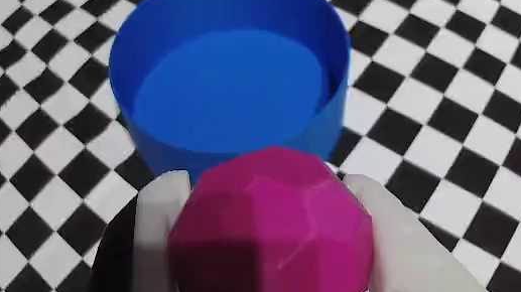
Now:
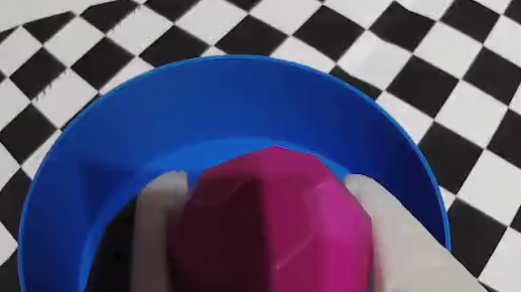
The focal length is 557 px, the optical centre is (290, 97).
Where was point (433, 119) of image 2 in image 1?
[357, 18]
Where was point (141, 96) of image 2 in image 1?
out of view
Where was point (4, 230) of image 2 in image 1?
[77, 94]
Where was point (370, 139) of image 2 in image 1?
[310, 15]
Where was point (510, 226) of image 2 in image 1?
[407, 77]
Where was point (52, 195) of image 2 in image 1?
[124, 47]
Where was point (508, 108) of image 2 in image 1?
[409, 13]
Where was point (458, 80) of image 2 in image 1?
out of view
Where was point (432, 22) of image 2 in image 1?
out of view
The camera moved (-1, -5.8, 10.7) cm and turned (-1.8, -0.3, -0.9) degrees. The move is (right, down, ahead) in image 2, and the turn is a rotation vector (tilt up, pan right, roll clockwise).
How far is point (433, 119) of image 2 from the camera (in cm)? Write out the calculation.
Same point in image 1: (357, 18)
Lens distortion: small
Without the rotation = (357, 18) rotated by (1.8, 0.3, 0.9) degrees = (362, 1)
Shift in y = 1 − 119 = -118 px
Pixels from centre = 1 − 97 = -96 px
Depth = (focal length × move down − pixels from centre × move ahead) / shift = (557 × (-5.8) − (-96) × 10.7) / (-118) = (-3230.6 − (-1027.2)) / (-118) = -2203.4 / (-118) = 18.7 cm
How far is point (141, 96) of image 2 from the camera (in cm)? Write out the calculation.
Same point in image 1: out of view, so can't triangulate
Depth ≈ 14.9 cm
